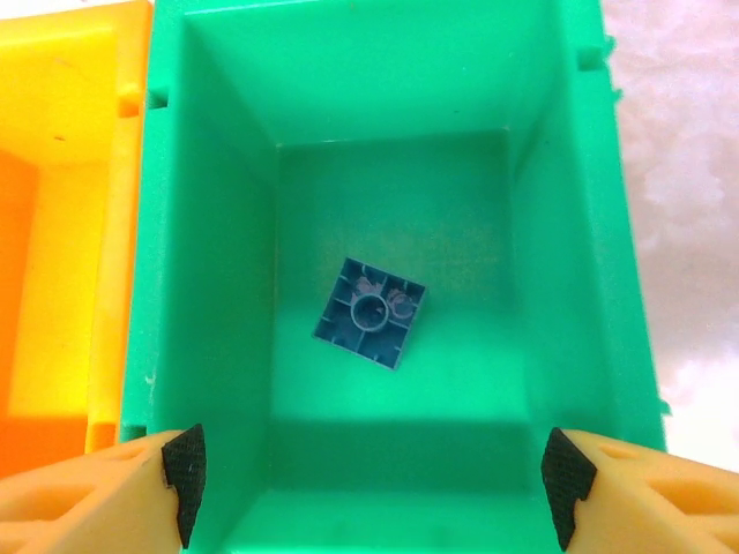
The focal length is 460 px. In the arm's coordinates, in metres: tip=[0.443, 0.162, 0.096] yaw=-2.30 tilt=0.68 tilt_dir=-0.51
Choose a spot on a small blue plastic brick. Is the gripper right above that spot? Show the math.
Small blue plastic brick: at (368, 312)
Going straight down, the gripper lands at: (408, 419)
Offset right in the picture ≈ -0.013 m
Offset up in the picture ≈ 0.040 m
Picture right, in the arm's axes = (cos(yaw), sin(yaw)) = (cos(-2.30), sin(-2.30)) = (-0.666, -0.746)
Picture up, in the arm's axes = (-sin(yaw), cos(yaw)) = (0.746, -0.666)
Move = offset right × picture right + offset up × picture up = -0.013 × (-0.666, -0.746) + 0.040 × (0.746, -0.666) = (0.038, -0.017) m
Target = tip + move = (0.443, 0.162) + (0.038, -0.017) = (0.481, 0.145) m
Length of the move = √(0.038² + (-0.017)²) = 0.042 m
Lined up (within 0.02 m)? 0.042 ≥ 0.02, so no
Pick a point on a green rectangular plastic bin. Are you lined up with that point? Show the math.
Green rectangular plastic bin: at (208, 231)
Going straight down, the gripper lands at: (408, 419)
Offset right in the picture ≈ -0.053 m
Offset up in the picture ≈ 0.057 m
Picture right, in the arm's axes = (cos(yaw), sin(yaw)) = (cos(-2.30), sin(-2.30)) = (-0.666, -0.746)
Picture up, in the arm's axes = (-sin(yaw), cos(yaw)) = (0.746, -0.666)
Move = offset right × picture right + offset up × picture up = -0.053 × (-0.666, -0.746) + 0.057 × (0.746, -0.666) = (0.078, 0.002) m
Target = tip + move = (0.443, 0.162) + (0.078, 0.002) = (0.521, 0.164) m
Length of the move = √(0.078² + 0.002²) = 0.078 m
Lined up (within 0.02 m)? 0.078 ≥ 0.02, so no
